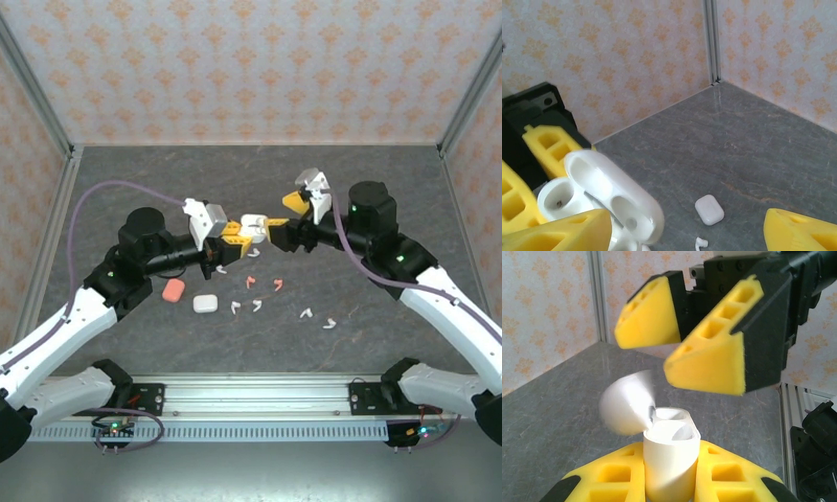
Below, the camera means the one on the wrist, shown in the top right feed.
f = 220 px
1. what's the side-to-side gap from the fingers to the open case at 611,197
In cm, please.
Roughly 3.6 cm left.
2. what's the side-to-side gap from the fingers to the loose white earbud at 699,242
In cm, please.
Roughly 2.2 cm right.
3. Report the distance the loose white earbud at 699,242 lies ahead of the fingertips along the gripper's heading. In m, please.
About 0.204 m along the axis.
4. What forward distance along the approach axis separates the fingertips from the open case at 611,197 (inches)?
0.5 in along the approach axis.
